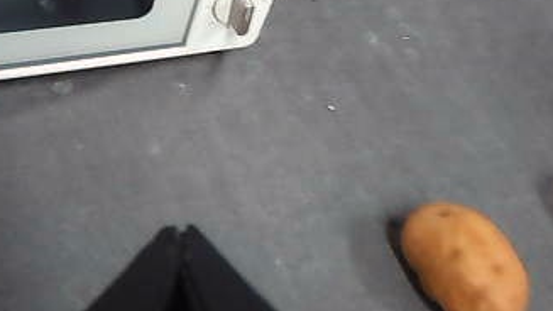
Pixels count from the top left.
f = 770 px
Would the gripper still be short of the orange-brown potato after advancing 10 cm in the direction it points?
[A] Yes
[B] No
A
What's the sideways correction so the jaws line up with the orange-brown potato?
[A] left 18.2 cm
[B] right 18.2 cm
B
